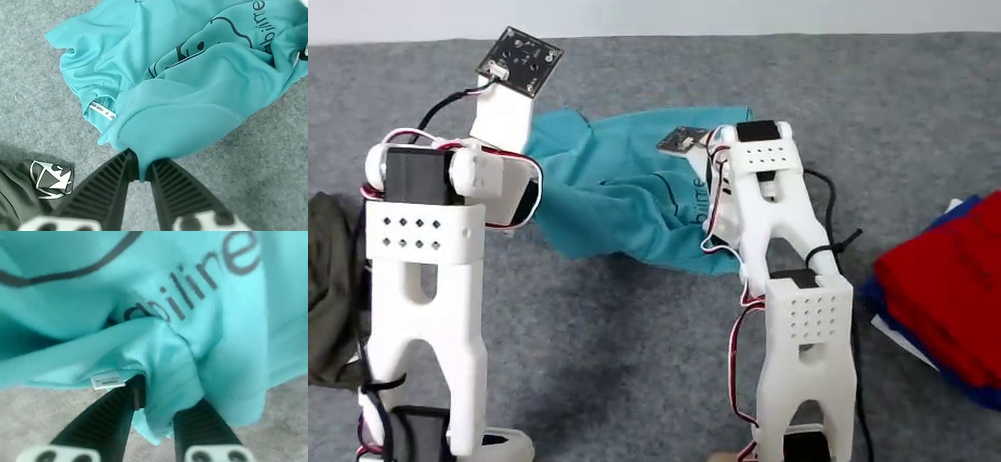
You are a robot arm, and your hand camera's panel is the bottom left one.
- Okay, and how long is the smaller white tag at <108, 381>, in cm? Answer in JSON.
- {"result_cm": 1.5}
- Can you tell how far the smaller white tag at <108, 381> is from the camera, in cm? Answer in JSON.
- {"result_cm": 10.8}
